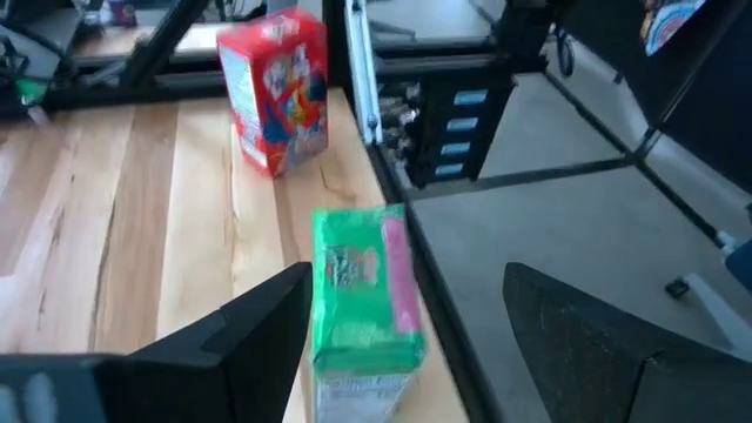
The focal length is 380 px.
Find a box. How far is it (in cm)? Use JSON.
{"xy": [273, 48], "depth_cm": 27.5}
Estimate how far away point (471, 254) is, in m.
1.384
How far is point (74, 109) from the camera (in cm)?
39.5
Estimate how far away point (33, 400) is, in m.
0.036
